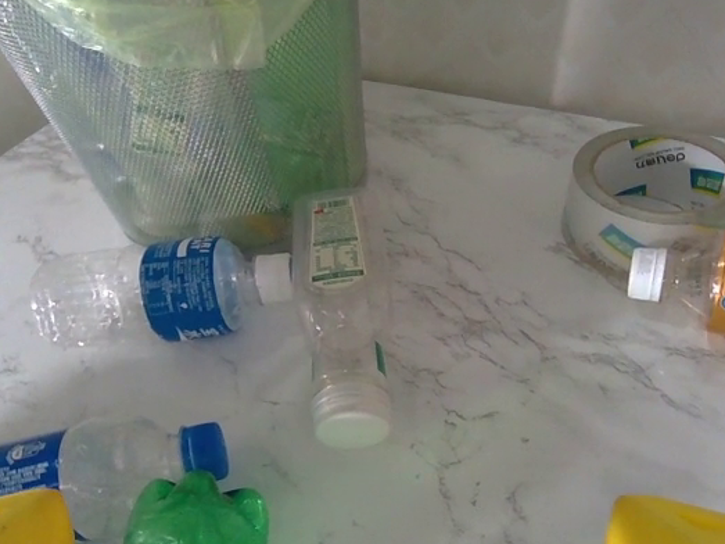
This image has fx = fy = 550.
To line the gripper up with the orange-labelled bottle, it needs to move 8 inches to the right.
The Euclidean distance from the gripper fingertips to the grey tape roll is 15 inches.
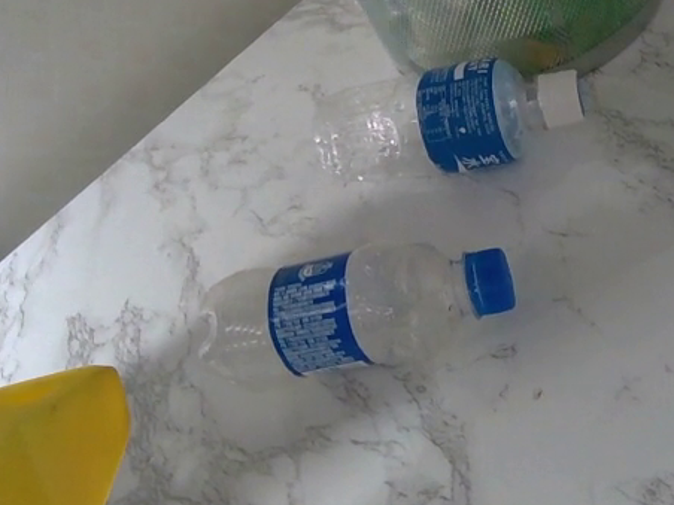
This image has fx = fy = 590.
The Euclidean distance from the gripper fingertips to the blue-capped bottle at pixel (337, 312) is 7 inches.
